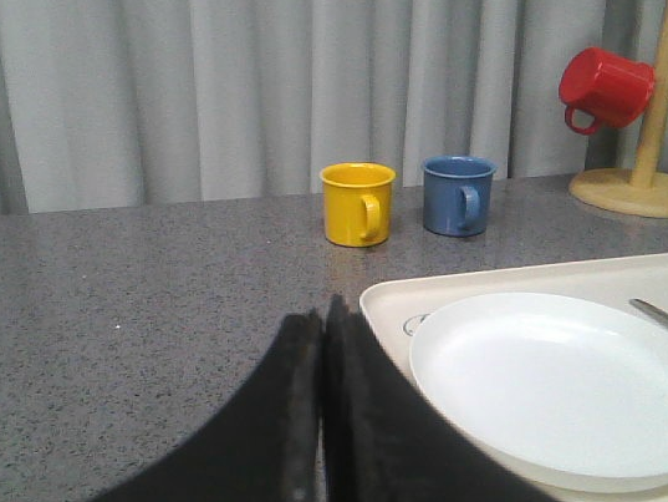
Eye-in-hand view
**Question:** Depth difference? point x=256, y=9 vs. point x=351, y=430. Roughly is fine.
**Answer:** 61 cm behind.

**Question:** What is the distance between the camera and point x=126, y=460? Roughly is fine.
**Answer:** Roughly 35 cm from the viewpoint.

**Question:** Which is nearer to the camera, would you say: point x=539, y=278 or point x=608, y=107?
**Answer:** It looks like point x=539, y=278 is nearer.

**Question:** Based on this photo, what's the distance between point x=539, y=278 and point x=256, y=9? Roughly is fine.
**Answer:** It's about 43 cm.

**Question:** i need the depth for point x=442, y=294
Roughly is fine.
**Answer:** About 53 cm from the camera.

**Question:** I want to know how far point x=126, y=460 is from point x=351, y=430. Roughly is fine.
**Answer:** Close to 31 cm.

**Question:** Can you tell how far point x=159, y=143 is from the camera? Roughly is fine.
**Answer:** Estimated at 74 cm.

